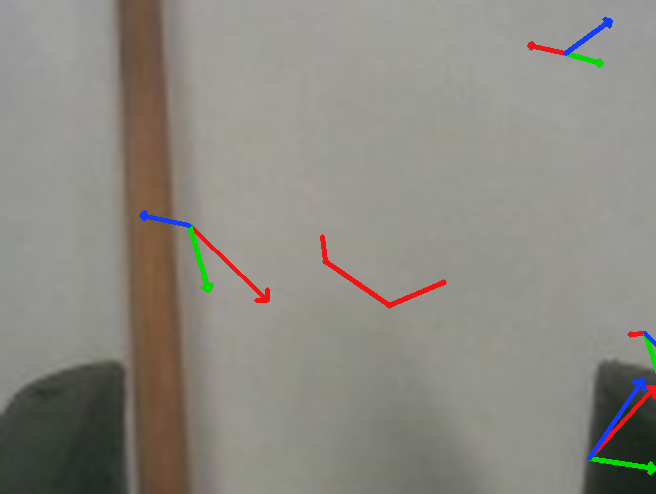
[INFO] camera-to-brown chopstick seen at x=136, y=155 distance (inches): 6.0
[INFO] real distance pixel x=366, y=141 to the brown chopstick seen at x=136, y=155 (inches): 1.3
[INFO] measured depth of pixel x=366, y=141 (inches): 6.0
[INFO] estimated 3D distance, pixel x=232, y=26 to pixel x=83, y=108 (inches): 1.0
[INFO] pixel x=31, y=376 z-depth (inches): 5.6
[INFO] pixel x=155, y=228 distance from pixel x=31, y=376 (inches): 1.1
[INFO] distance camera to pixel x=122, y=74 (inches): 6.1
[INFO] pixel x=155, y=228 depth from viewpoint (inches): 5.8
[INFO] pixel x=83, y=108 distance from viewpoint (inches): 6.1
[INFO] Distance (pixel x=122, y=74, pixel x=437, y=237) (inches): 2.0
